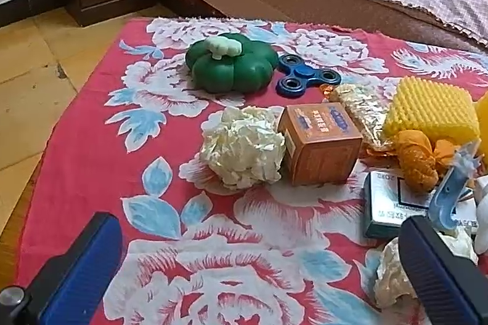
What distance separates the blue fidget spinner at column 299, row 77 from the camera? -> About 0.390 meters
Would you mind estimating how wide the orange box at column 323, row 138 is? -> About 0.054 meters
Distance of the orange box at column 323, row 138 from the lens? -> About 0.262 meters
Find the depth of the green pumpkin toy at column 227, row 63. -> About 0.363 meters
